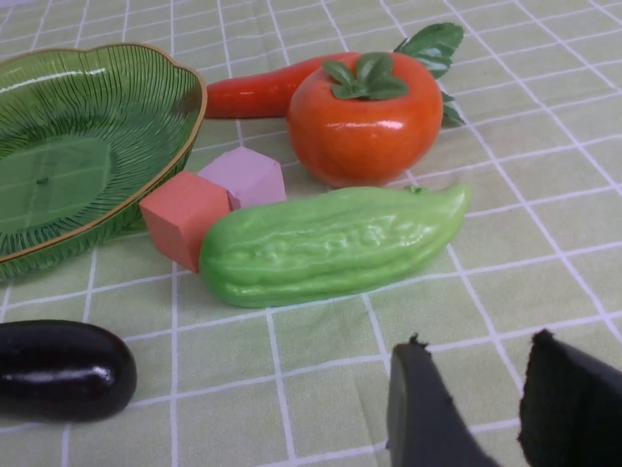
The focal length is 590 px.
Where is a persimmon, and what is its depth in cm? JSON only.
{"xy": [365, 104], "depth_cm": 30.3}
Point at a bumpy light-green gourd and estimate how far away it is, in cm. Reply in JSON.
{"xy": [328, 245], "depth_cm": 25.6}
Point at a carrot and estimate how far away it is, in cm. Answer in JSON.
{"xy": [253, 96], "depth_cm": 40.4}
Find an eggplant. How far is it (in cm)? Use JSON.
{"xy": [45, 370], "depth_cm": 24.5}
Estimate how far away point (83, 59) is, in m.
0.450
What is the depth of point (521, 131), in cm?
34.8
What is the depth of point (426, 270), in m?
0.285
